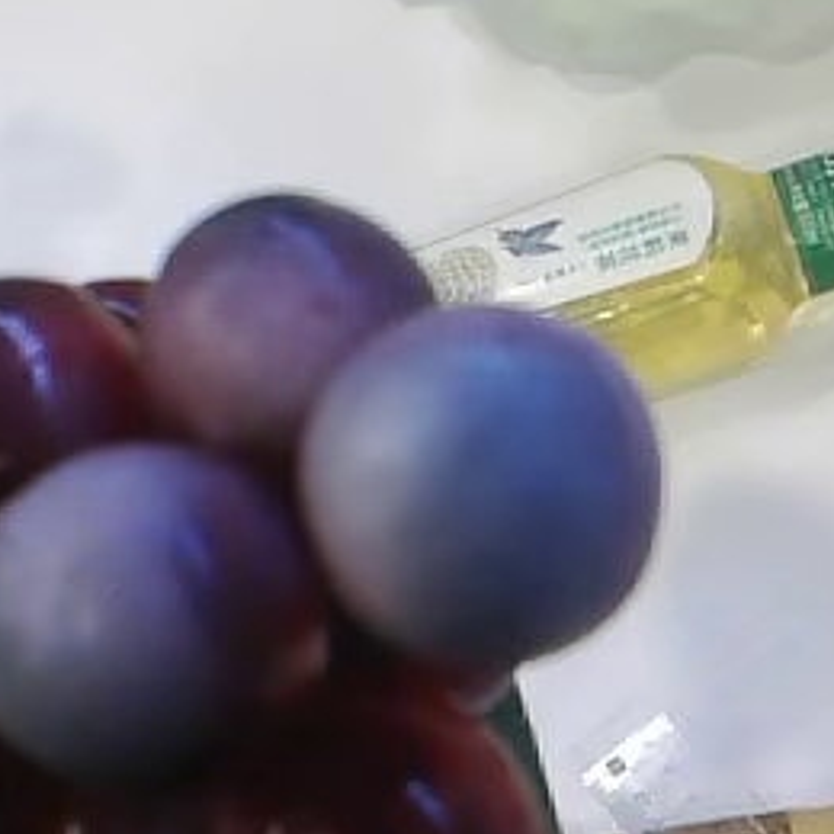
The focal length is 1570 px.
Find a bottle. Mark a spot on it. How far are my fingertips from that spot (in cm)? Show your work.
Where the fingertips would meet: at (269, 803), depth ≈ 12.1 cm
Bottle: at (688, 261), depth ≈ 47.0 cm
Ahead = object depth − fingertip depth = 47.0 − 12.1 = 34.9 cm
Right of the fingertips ≈ 12.1 cm
Down from the fingertips ≈ -8.9 cm
Total distance = √(ahead² + right² + down²) = √(34.9² + 12.1² + (-8.9)²) = 38.0 cm
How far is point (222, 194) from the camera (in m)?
0.660
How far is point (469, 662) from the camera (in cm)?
8.2
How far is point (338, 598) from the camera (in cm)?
8.4
